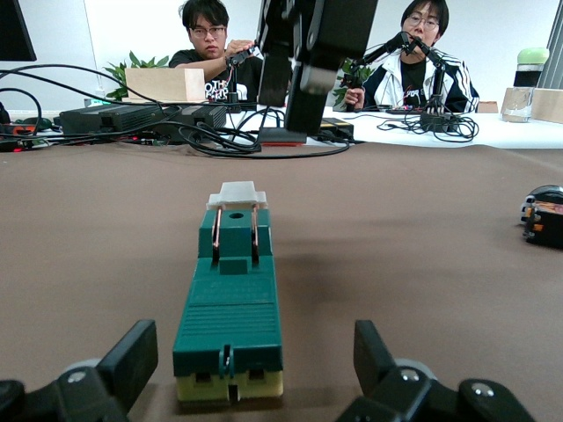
the switch at (230, 303) span across	4.3 cm
